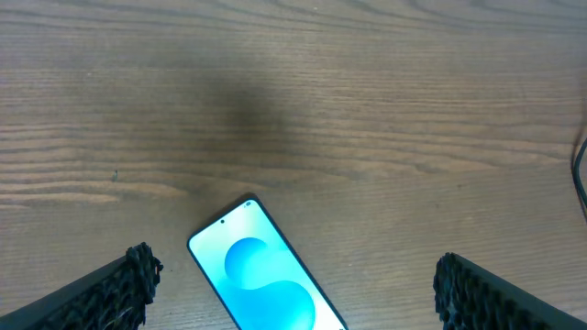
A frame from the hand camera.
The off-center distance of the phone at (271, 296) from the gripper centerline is 2.0 cm to the left.
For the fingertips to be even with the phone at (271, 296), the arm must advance 11.2 cm.
